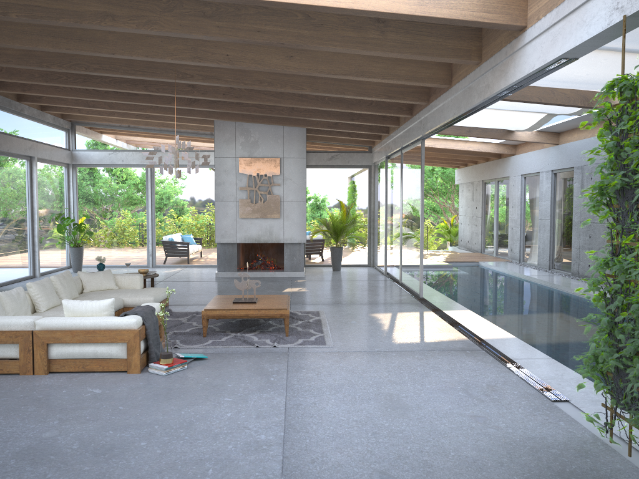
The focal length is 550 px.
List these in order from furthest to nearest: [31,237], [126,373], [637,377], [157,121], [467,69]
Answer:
1. [157,121]
2. [31,237]
3. [467,69]
4. [126,373]
5. [637,377]

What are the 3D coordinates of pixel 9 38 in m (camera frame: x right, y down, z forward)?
(-3.84, -2.49, 6.86)

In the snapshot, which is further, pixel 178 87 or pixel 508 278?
pixel 508 278

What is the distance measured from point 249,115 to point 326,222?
366 cm

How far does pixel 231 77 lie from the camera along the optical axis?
816cm

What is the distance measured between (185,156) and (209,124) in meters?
6.15

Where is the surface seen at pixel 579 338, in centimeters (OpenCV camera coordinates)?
(323, 124, 688)

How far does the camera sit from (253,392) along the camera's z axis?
4686mm

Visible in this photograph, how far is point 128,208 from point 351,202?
5.83 m

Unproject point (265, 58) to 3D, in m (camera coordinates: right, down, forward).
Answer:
(-0.68, -2.30, 7.02)

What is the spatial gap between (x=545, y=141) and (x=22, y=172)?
12.0 metres

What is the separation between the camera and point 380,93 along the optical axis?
8.27 m

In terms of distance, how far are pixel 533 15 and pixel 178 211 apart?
11291 mm

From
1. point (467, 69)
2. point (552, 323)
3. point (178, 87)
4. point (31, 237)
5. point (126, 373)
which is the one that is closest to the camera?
point (126, 373)

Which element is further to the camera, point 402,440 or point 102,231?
point 102,231

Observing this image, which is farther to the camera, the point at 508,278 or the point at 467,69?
the point at 508,278

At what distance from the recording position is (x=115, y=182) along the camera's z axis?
14.3 metres

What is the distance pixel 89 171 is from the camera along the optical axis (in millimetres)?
14300

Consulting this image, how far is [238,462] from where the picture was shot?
134 inches

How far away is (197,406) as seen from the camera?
4.36m

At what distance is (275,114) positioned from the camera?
415 inches

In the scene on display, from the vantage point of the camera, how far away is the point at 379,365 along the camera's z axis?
549 centimetres

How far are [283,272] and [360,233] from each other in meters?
2.64
